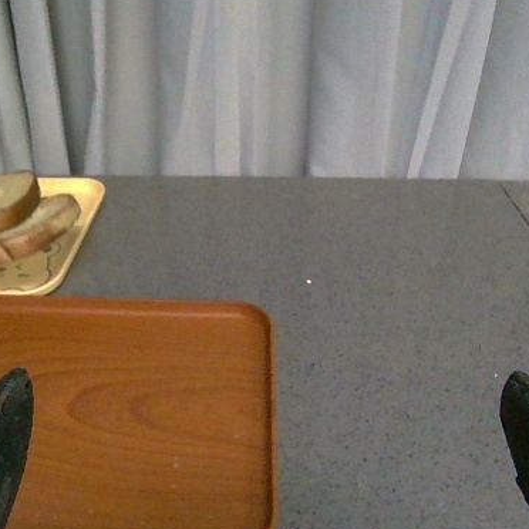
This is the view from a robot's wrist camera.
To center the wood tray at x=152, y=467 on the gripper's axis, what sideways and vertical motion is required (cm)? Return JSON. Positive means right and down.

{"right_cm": -5.2, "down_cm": 22.9}

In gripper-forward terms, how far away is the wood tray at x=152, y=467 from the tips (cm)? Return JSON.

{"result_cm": 17.3}

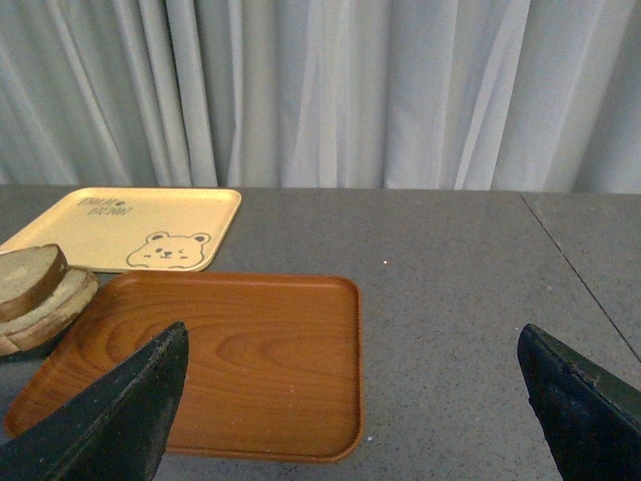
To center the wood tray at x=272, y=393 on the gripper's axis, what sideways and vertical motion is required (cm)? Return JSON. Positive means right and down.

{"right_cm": -5.2, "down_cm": 22.9}

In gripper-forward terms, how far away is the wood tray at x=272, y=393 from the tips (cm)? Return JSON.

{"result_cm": 17.1}

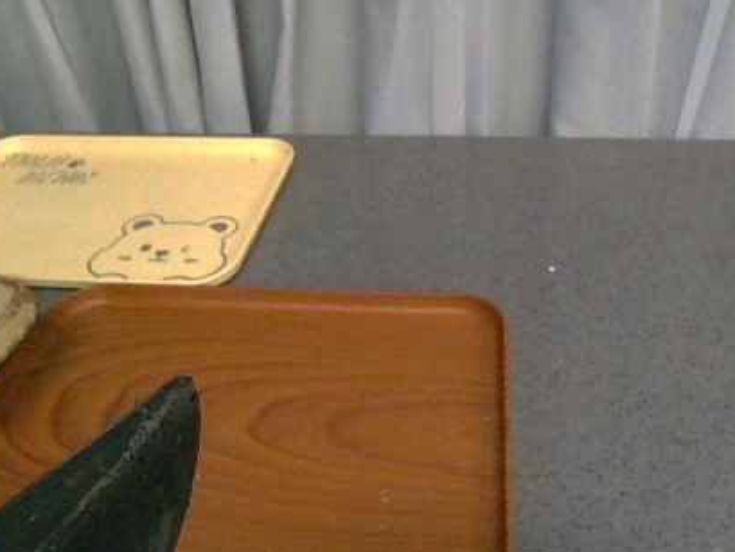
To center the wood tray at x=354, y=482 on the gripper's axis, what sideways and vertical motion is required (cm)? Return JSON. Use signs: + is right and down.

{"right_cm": -5.2, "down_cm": 22.9}

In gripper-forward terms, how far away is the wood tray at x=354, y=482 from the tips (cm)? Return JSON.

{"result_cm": 18.4}

